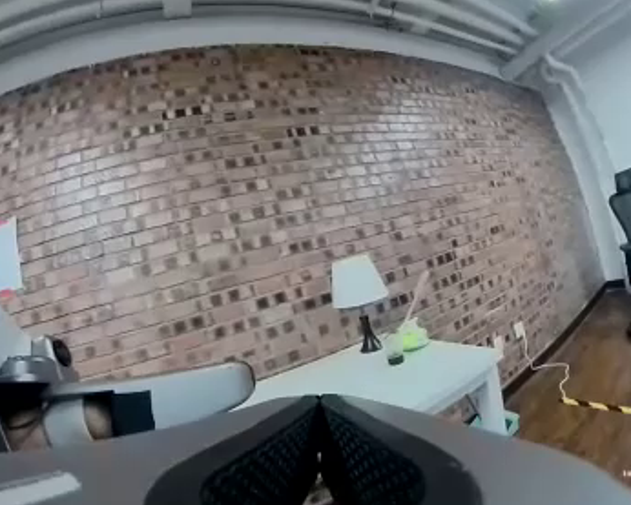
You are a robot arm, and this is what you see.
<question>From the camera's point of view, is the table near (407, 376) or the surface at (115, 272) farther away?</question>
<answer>The surface at (115, 272).</answer>
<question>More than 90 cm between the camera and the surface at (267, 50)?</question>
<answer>Yes.</answer>
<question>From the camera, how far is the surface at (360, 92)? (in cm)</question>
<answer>143.4 cm.</answer>
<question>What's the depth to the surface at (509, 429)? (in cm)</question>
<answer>106.8 cm.</answer>
